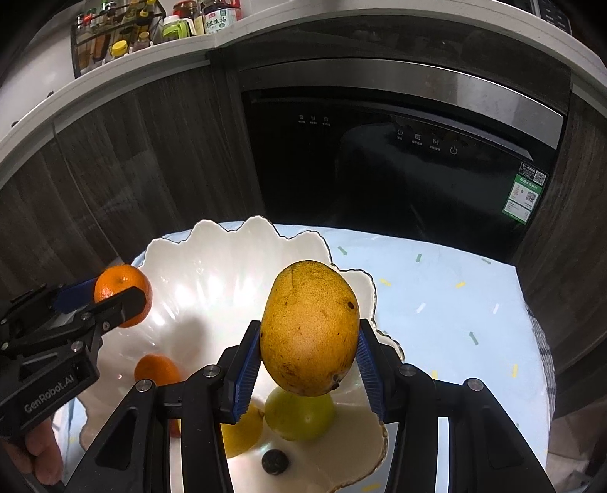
pixel x=237, y=134 distance to camera	52.7 cm
depth of pixel x=243, y=90	43.3 cm
pixel x=370, y=189 range from camera	40.4 cm
